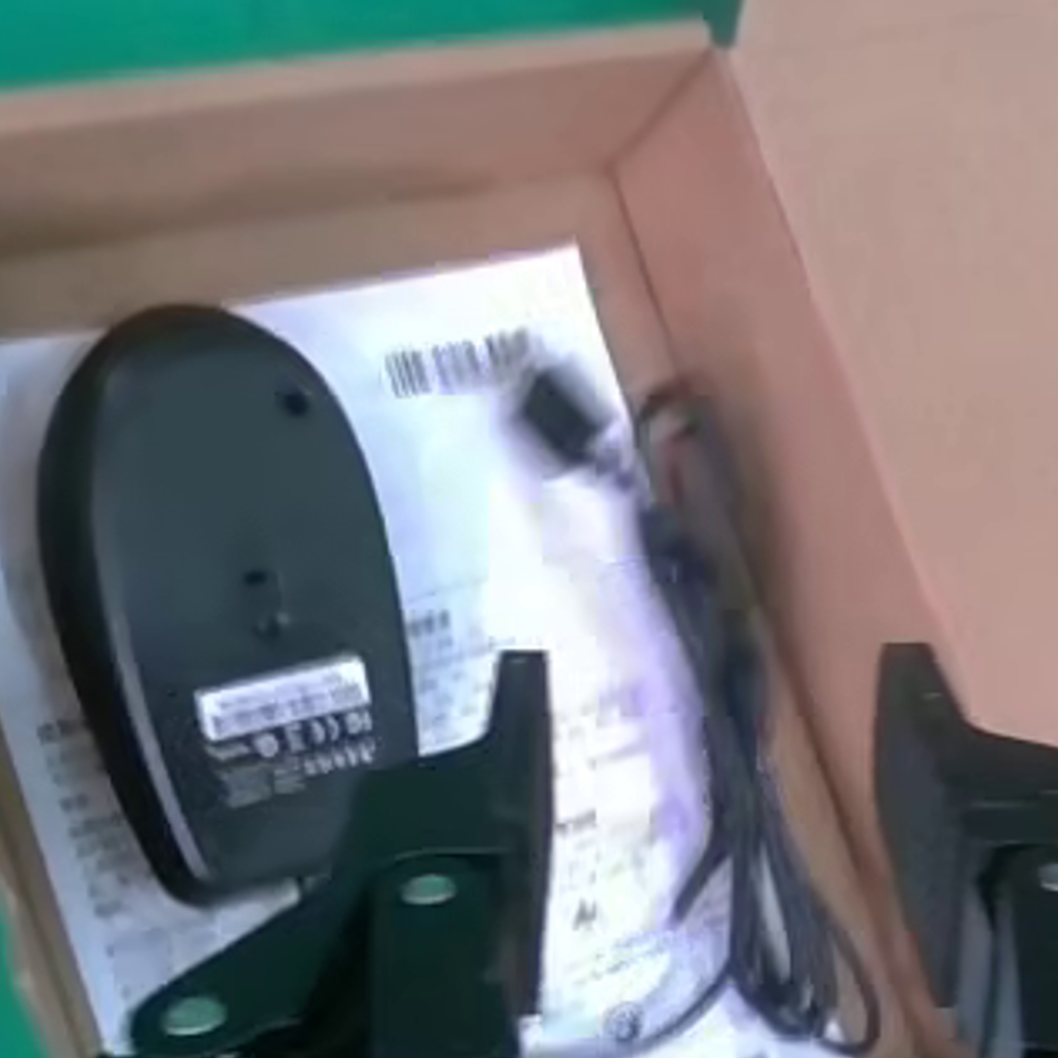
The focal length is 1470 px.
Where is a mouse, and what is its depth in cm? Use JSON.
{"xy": [209, 580], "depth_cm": 24.4}
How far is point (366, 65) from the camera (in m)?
0.265
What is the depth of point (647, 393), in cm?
32.2
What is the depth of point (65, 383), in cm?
25.2
